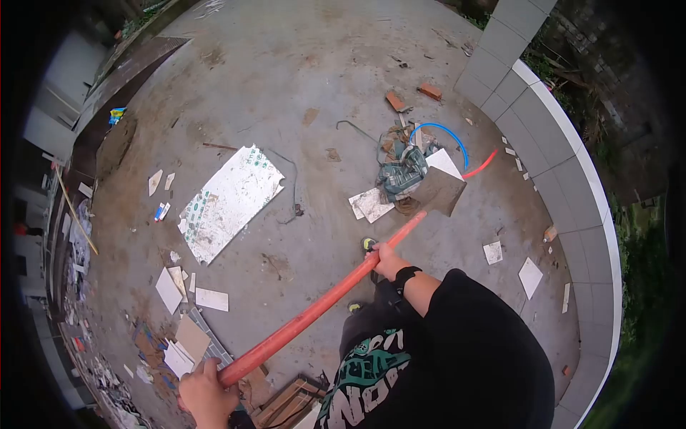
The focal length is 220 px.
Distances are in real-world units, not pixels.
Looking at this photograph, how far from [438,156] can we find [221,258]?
1693mm

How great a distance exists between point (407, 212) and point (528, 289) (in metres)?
1.277

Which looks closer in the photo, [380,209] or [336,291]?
[336,291]

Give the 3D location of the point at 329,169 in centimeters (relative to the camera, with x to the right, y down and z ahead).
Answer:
(-11.9, -32.2, 142.9)

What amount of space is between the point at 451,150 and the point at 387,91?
0.679 m

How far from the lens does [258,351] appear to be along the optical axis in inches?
11.91

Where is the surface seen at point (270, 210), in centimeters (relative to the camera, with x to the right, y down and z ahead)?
(-51.2, -4.9, 138.2)

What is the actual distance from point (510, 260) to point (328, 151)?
158.3cm

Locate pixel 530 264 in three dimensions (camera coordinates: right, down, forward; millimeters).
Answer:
(1501, 385, 1306)

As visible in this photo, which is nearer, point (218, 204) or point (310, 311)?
point (310, 311)

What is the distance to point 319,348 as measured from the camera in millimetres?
1248

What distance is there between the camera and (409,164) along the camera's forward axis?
1339 millimetres

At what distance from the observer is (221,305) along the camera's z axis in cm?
127.3

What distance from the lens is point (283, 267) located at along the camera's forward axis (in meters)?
1.328

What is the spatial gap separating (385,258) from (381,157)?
102.7cm

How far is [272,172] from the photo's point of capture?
4.589 ft

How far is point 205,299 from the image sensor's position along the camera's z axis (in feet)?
4.226

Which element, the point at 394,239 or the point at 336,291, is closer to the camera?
the point at 336,291

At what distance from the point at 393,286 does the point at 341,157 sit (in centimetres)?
114.9

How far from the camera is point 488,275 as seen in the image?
4.274 ft

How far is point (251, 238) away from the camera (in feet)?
4.451

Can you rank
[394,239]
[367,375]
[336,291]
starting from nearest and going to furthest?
[367,375] < [336,291] < [394,239]

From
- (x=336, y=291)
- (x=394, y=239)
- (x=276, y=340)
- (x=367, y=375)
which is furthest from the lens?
(x=394, y=239)
